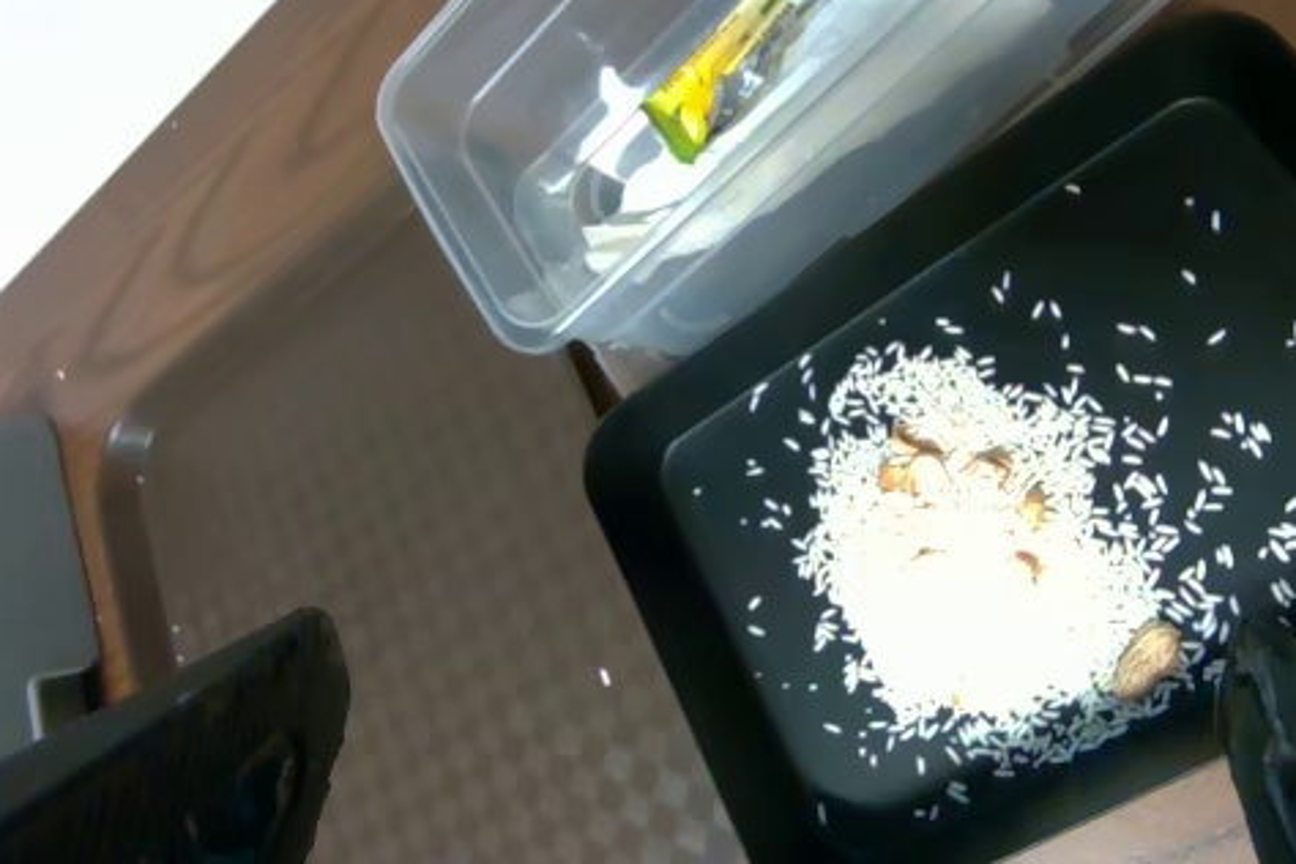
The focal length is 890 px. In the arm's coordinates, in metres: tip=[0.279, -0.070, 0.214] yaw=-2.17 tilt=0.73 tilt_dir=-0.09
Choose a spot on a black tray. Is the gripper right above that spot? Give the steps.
Black tray: at (1201, 121)
Where the gripper would land: (1044, 592)
Gap right in the picture ≈ 0.061 m
Gap up in the picture ≈ 0.157 m
Picture right, in the arm's axes = (cos(yaw), sin(yaw)) = (cos(-2.17), sin(-2.17)) = (-0.564, -0.826)
Picture up, in the arm's axes = (-sin(yaw), cos(yaw)) = (0.826, -0.564)
Move = gap right × picture right + gap up × picture up = 0.061 × (-0.564, -0.826) + 0.157 × (0.826, -0.564) = (0.095, -0.139) m
Goal = tip + move = (0.279, -0.070) + (0.095, -0.139) = (0.374, -0.209) m
Distance to move = √(0.095² + (-0.139)²) = 0.168 m
Lined up (within 0.02 m)? 0.168 ≥ 0.02, so no
